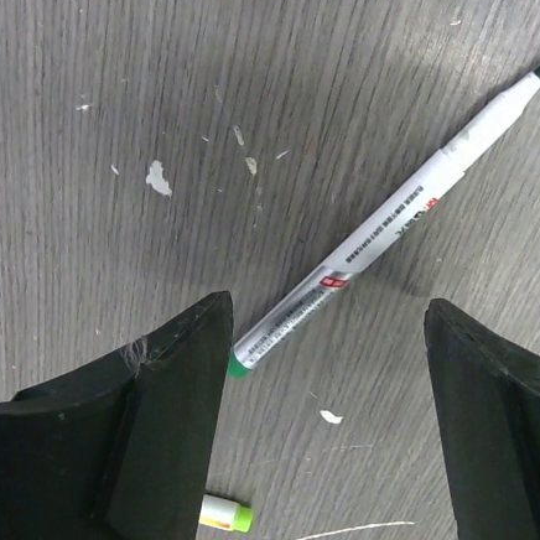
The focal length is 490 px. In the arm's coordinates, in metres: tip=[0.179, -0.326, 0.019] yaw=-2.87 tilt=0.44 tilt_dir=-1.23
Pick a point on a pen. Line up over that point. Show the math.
Pen: pixel (447, 165)
Going straight down, the gripper lands at: (323, 297)
Error right in the picture ≈ 0.033 m
Error up in the picture ≈ 0.044 m
Picture right, in the arm's axes = (cos(yaw), sin(yaw)) = (cos(-2.87), sin(-2.87)) = (-0.963, -0.268)
Picture up, in the arm's axes = (-sin(yaw), cos(yaw)) = (0.268, -0.963)
Move = error right × picture right + error up × picture up = 0.033 × (-0.963, -0.268) + 0.044 × (0.268, -0.963) = (-0.020, -0.051) m
Goal = tip + move = (0.179, -0.326) + (-0.020, -0.051) = (0.159, -0.377) m
Length of the move = √((-0.020)² + (-0.051)²) = 0.055 m
Lined up already (within 0.02 m)? 0.055 ≥ 0.02, so no
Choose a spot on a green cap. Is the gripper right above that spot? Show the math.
Green cap: pixel (244, 515)
Going straight down, the gripper lands at: (323, 297)
Error right in the picture ≈ -0.033 m
Error up in the picture ≈ -0.109 m
Picture right, in the arm's axes = (cos(yaw), sin(yaw)) = (cos(-2.87), sin(-2.87)) = (-0.963, -0.268)
Picture up, in the arm's axes = (-sin(yaw), cos(yaw)) = (0.268, -0.963)
Move = error right × picture right + error up × picture up = -0.033 × (-0.963, -0.268) + (-0.109) × (0.268, -0.963) = (0.003, 0.114) m
Goal = tip + move = (0.179, -0.326) + (0.003, 0.114) = (0.182, -0.212) m
Length of the move = √(0.003² + 0.114²) = 0.114 m
Lined up (within 0.02 m)? 0.114 ≥ 0.02, so no
